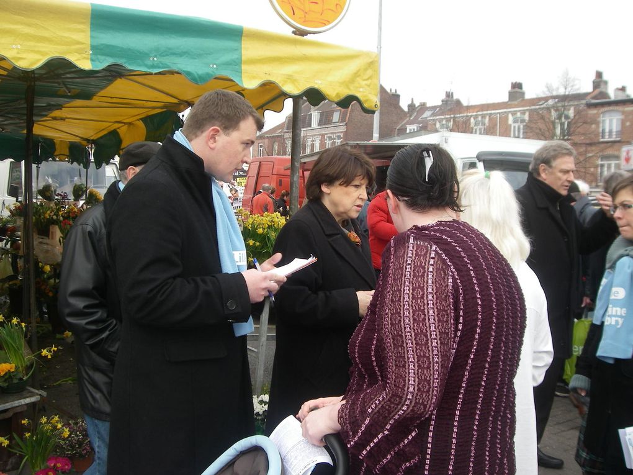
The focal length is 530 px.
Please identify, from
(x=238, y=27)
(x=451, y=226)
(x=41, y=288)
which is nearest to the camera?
(x=451, y=226)

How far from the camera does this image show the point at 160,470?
1.76 meters

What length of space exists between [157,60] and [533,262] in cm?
266

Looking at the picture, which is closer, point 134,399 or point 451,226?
point 451,226

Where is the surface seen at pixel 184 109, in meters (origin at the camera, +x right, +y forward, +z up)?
(-1.38, 5.52, 1.34)

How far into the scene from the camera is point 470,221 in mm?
2199

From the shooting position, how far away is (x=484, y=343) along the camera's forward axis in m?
1.32

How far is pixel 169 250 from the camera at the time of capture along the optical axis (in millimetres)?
1679

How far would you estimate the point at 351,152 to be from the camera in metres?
2.74

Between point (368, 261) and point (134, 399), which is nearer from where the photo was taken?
point (134, 399)

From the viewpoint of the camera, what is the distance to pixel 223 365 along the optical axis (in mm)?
1859

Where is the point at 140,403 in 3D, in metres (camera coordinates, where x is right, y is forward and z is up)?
(-0.59, 1.76, -0.55)

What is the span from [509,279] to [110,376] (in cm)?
187

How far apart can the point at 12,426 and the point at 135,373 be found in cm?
204

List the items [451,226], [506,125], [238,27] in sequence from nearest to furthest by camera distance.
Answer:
[451,226] < [238,27] < [506,125]

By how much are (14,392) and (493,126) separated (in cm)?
4401

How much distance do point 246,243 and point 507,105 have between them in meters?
42.3

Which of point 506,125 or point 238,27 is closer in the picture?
point 238,27

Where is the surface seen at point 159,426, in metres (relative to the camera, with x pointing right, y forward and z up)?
(-0.52, 1.76, -0.63)

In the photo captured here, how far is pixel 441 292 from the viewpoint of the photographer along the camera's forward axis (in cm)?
128

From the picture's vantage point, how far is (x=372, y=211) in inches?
210

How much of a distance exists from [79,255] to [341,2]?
2526mm

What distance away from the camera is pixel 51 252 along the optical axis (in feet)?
20.0
